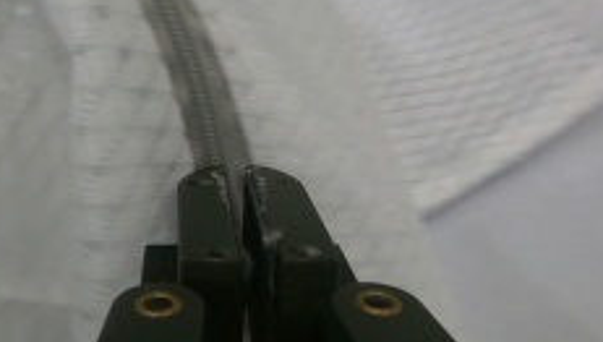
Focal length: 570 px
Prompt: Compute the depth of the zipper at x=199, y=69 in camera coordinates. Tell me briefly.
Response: 14.4 centimeters or so.

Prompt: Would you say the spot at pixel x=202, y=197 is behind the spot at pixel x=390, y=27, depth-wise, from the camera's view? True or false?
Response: false

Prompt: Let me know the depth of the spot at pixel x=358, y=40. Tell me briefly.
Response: It's roughly 21.3 centimeters from the lens.

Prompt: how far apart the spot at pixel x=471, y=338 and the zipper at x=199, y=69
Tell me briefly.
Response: I get 10.0 centimeters.

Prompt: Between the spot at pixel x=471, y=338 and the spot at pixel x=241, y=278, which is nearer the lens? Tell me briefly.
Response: The spot at pixel x=241, y=278 is closest.

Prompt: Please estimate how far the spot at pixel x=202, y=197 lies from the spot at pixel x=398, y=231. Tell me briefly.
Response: roughly 8.8 centimeters

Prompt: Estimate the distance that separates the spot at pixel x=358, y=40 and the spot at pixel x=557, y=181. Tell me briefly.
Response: Around 8.1 centimeters.

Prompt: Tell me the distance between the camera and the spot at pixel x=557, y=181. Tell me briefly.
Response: 17.8 centimeters or so.

